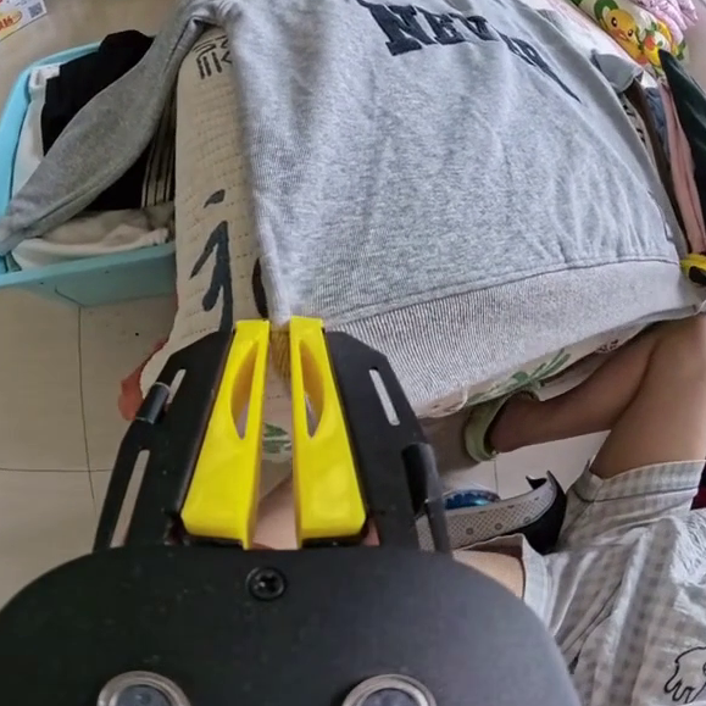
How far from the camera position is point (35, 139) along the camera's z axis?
354mm

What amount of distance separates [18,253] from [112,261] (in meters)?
0.207

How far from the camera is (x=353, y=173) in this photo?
0.214 meters

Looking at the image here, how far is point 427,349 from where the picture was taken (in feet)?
0.721

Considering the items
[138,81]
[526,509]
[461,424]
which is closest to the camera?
[138,81]

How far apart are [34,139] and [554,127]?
0.822m

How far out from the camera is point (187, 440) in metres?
0.072

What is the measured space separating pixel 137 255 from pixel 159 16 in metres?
1.289

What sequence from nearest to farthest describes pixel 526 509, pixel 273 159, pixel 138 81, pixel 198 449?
1. pixel 198 449
2. pixel 273 159
3. pixel 138 81
4. pixel 526 509

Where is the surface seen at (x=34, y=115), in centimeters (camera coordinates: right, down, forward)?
(-59.3, -45.4, 35.2)

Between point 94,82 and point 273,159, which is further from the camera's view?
point 94,82

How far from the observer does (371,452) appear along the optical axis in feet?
0.260

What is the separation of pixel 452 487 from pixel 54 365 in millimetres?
960

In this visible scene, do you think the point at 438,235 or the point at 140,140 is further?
the point at 140,140

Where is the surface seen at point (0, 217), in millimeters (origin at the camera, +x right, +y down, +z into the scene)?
(-537, -200, 308)

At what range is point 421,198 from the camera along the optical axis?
0.225 metres

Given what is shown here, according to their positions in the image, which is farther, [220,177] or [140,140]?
[140,140]

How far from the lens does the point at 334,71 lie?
0.222m

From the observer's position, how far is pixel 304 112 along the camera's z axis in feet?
0.677

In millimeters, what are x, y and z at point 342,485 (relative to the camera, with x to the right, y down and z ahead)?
(-2, 29, 73)

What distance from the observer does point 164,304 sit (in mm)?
616

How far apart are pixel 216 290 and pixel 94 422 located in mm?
590

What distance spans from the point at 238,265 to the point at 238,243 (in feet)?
0.052
